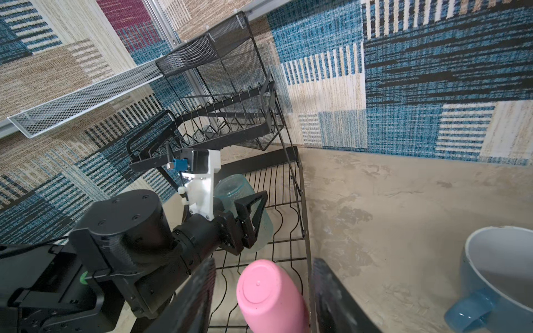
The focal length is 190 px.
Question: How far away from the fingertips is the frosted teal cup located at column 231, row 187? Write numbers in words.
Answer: Twenty-three centimetres

